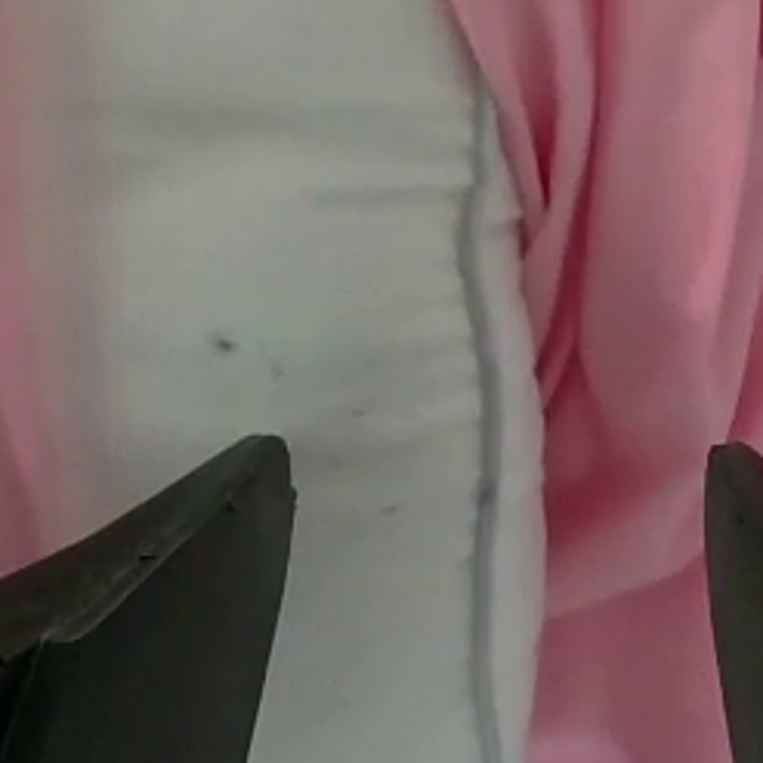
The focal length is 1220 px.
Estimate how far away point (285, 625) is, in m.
0.168
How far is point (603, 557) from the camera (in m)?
0.202
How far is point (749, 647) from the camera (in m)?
0.119
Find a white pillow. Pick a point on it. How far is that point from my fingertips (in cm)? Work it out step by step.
Where the fingertips would meet: at (492, 468), depth ~ 14.9 cm
White pillow: at (276, 230), depth ~ 15.1 cm
Forward = object depth - fingertip depth = 15.1 - 14.9 = 0.2 cm
Right of the fingertips ~ -2.7 cm
Down from the fingertips ~ -2.9 cm
Straight-line distance = sqrt(forward**2 + right**2 + down**2) = sqrt(0.2**2 + (-2.7)**2 + (-2.9)**2) = 4.0 cm
